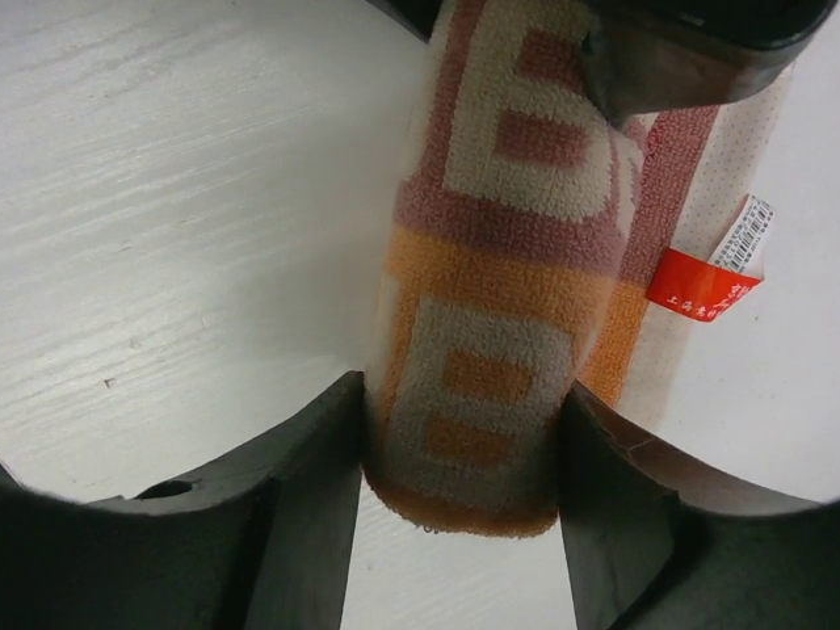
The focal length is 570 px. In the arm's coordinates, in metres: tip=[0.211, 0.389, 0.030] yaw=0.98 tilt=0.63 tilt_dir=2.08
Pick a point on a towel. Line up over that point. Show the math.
Towel: at (547, 202)
Spot straight below the gripper: (455, 380)
Offset right in the image ~ 0.006 m
Offset up in the image ~ 0.051 m
Image right, in the arm's axes = (cos(yaw), sin(yaw)) = (cos(0.98), sin(0.98)) = (0.557, 0.830)
Image up, in the arm's axes = (-sin(yaw), cos(yaw)) = (-0.830, 0.557)
Move = offset right * image right + offset up * image up = 0.006 * (0.557, 0.830) + 0.051 * (-0.830, 0.557) = (-0.039, 0.033) m
Target = tip + move = (0.211, 0.389) + (-0.039, 0.033) = (0.172, 0.422) m
Distance to move = sqrt((-0.039)**2 + 0.033**2) = 0.051 m
Lined up already (within 0.02 m)? 0.051 >= 0.02, so no
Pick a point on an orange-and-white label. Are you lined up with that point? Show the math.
Orange-and-white label: at (698, 288)
Spot straight below the gripper: (455, 380)
Offset right in the image ~ 0.064 m
Offset up in the image ~ 0.023 m
Image right, in the arm's axes = (cos(yaw), sin(yaw)) = (cos(0.98), sin(0.98)) = (0.557, 0.830)
Image up, in the arm's axes = (-sin(yaw), cos(yaw)) = (-0.830, 0.557)
Move = offset right * image right + offset up * image up = 0.064 * (0.557, 0.830) + 0.023 * (-0.830, 0.557) = (0.017, 0.066) m
Target = tip + move = (0.211, 0.389) + (0.017, 0.066) = (0.228, 0.455) m
Distance to move = sqrt(0.017**2 + 0.066**2) = 0.068 m
Lined up (within 0.02 m)? 0.068 >= 0.02, so no
